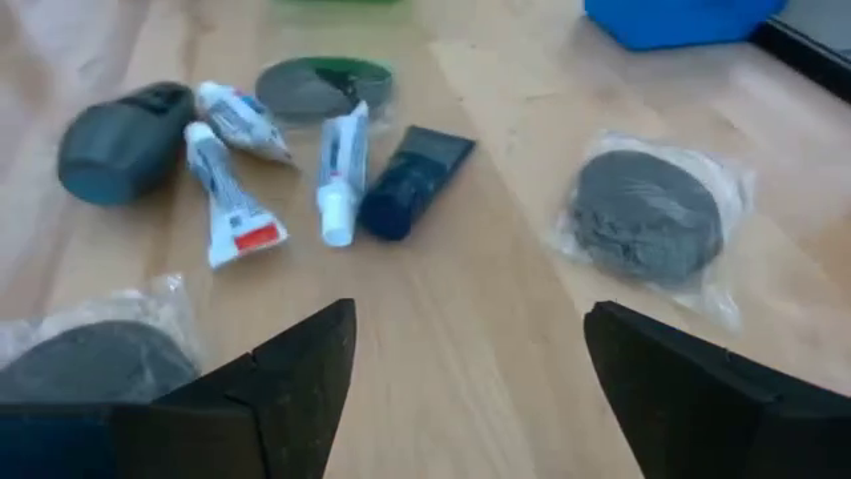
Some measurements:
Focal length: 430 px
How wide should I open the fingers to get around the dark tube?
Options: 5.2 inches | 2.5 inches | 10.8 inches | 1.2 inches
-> 1.2 inches
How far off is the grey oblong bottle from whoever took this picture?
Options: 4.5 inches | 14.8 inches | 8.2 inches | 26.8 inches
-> 8.2 inches
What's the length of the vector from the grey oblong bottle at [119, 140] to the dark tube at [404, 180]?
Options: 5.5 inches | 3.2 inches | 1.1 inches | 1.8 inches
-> 5.5 inches
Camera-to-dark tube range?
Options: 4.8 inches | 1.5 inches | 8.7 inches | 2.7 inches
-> 8.7 inches
